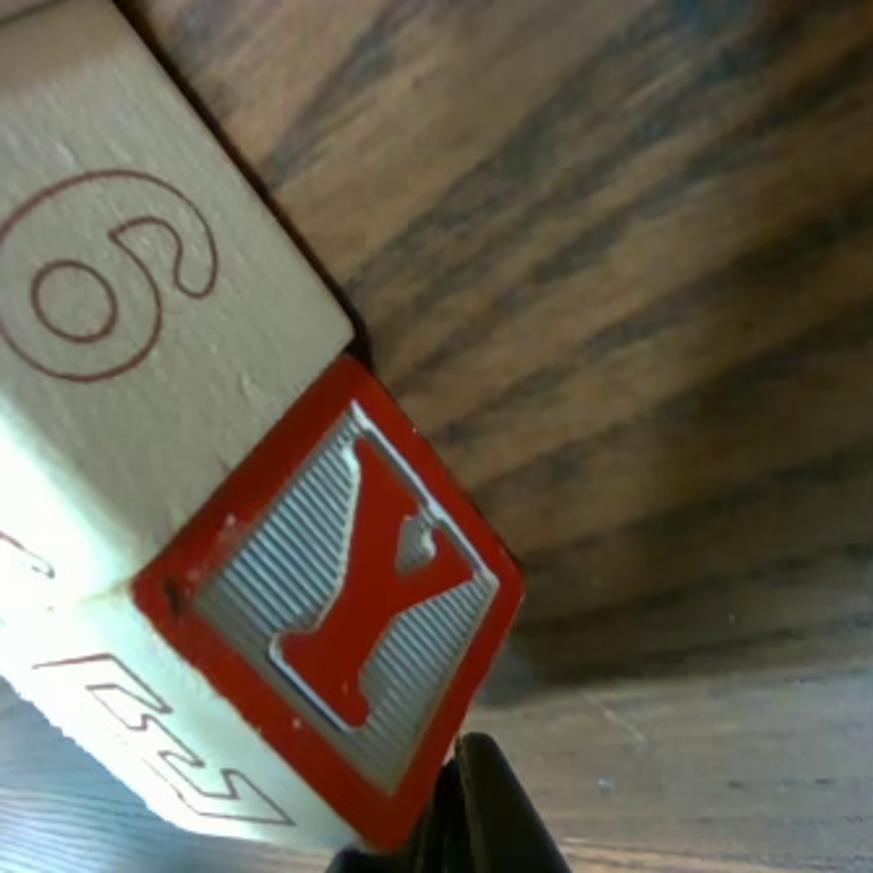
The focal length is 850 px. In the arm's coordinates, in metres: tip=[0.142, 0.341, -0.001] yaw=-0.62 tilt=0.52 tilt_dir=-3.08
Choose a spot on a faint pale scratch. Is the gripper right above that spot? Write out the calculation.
Faint pale scratch: pixel (592, 701)
Going straight down, the gripper lands at: (478, 699)
Gap right in the picture ≈ 0.014 m
Gap up in the picture ≈ 0.008 m
Picture right, in the arm's axes = (cos(yaw), sin(yaw)) = (cos(-0.62), sin(-0.62)) = (0.814, -0.581)
Picture up, in the arm's axes = (-sin(yaw), cos(yaw)) = (0.581, 0.814)
Move = gap right · picture right + gap up · picture up = 0.014 · (0.814, -0.581) + 0.008 · (0.581, 0.814) = (0.016, -0.002) m
Target = tip + move = (0.142, 0.341) + (0.016, -0.002) = (0.158, 0.339) m
Distance to move = √(0.016² + (-0.002)²) = 0.016 m
Lined up (within 0.02 m)? 0.016 < 0.02, so yes
